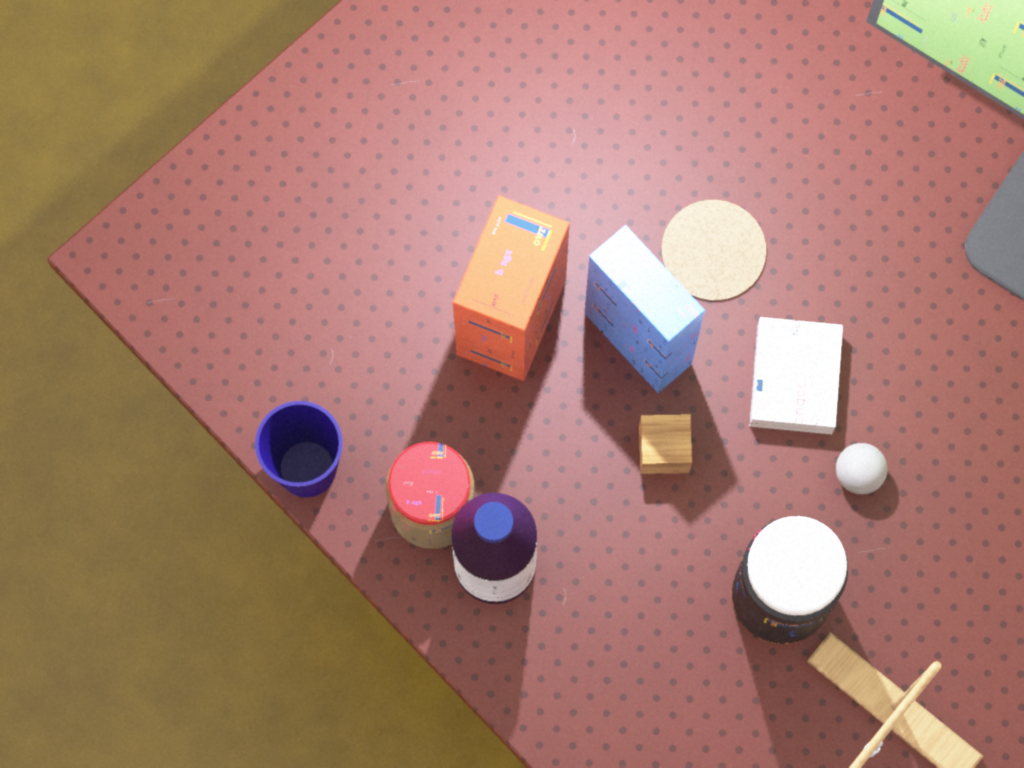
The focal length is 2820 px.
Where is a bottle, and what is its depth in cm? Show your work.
Pixel: (494, 548)
Opposite edges: (453, 548), (536, 548)
Apparent span = 536 - 453 = 83 px
True span ~ 6.6 cm
Depth = focal length * true span / apparent span = 2820 * 6.6 / 83 = 224.2 cm
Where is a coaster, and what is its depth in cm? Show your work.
Pixel: (714, 250)
Opposite edges: (678, 213), (751, 285)
Apparent span = sqrt((751 - 678)**2 + (285 - 213)**2) = 103 px
True span ~ 8.9 cm
Depth = focal length * true span / apparent span = 2820 * 8.9 / 103 = 243.7 cm
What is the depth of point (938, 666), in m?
2.090
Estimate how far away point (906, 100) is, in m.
2.462
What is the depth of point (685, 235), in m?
2.428
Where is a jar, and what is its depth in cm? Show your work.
Pixel: (428, 493)
Opposite edges: (388, 474), (459, 509)
Apparent span = sqrt((459 - 388)**2 + (509 - 474)**2) = 79 px
True span ~ 6.4 cm
Depth = focal length * true span / apparent span = 2820 * 6.4 / 79 = 228.5 cm
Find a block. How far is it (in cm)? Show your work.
Pixel: (665, 444)
Opposite edges: (665, 415), (665, 473)
Apparent span = 473 - 415 = 58 px
True span ~ 4.9 cm
Depth = focal length * true span / apparent span = 2820 * 4.9 / 58 = 238.2 cm
